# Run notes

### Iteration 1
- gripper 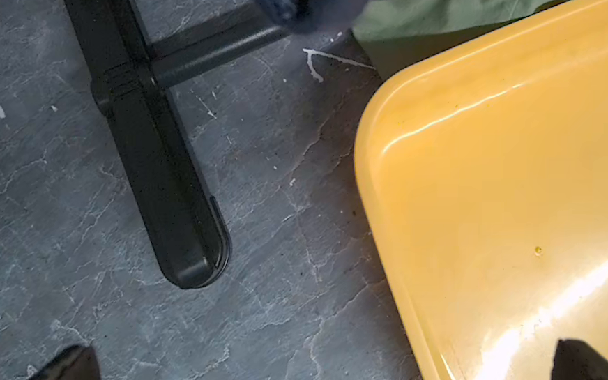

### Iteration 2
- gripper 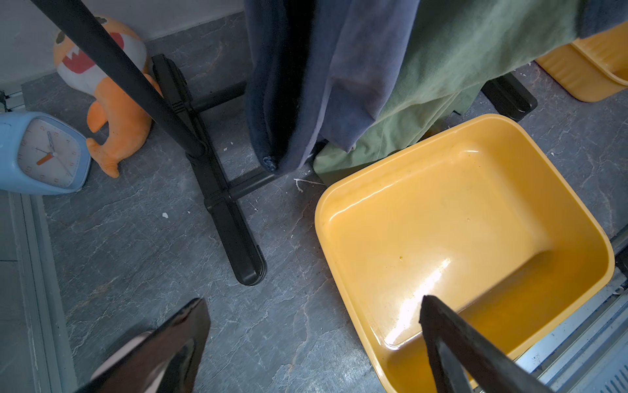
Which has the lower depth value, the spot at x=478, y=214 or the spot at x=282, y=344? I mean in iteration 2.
The spot at x=282, y=344.

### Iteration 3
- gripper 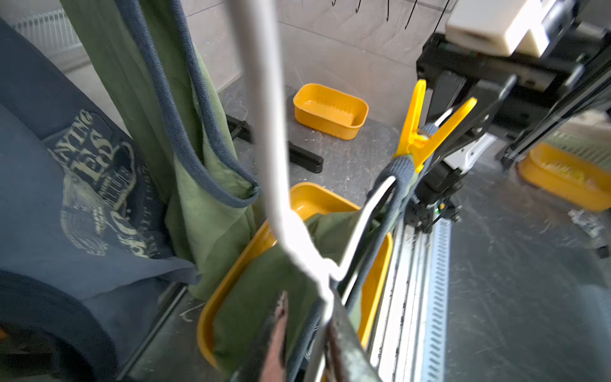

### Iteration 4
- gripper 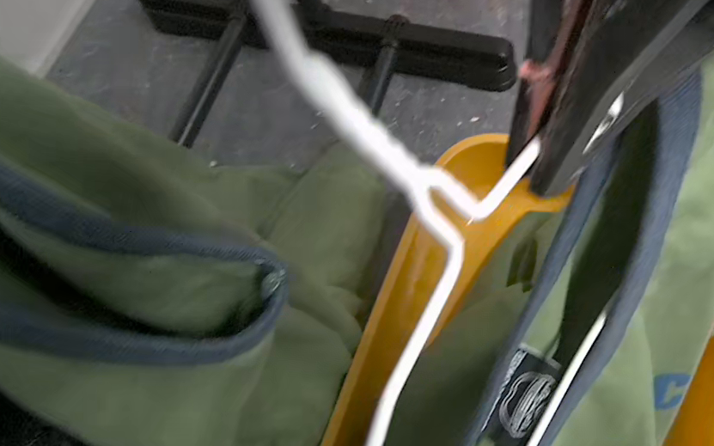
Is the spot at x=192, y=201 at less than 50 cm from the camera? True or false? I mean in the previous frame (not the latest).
True.
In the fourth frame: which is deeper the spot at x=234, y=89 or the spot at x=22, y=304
The spot at x=234, y=89.
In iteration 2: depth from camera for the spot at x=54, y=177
29.3 cm.
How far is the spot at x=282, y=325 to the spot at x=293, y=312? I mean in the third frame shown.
19.4 cm.
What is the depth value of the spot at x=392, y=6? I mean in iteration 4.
62.0 cm.
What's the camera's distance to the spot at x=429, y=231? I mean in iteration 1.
30.5 cm.
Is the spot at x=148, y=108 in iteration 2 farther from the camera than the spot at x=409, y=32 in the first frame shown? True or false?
False.
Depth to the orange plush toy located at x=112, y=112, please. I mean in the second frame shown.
32.0 cm.
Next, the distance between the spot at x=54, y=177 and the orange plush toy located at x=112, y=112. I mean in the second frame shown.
10.8 cm.
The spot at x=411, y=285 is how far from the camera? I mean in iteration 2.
31.7 cm.
